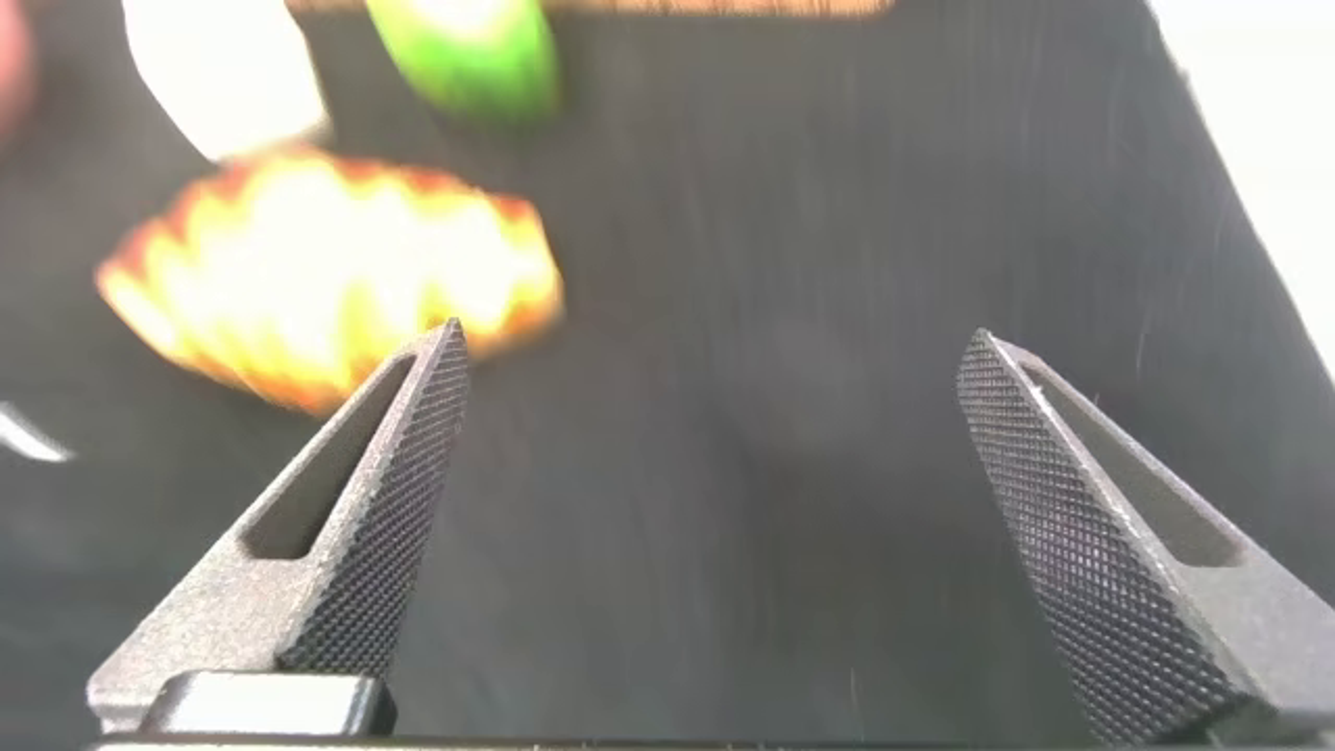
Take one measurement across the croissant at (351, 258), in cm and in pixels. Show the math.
Actual size ≈ 15.1 cm
Opposite edges: (140, 337), (517, 198)
Size in the image = √((517 - 140)² + (337 - 198)²) = 402 px
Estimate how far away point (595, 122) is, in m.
0.325
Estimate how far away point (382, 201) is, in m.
0.247
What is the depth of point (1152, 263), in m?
0.283
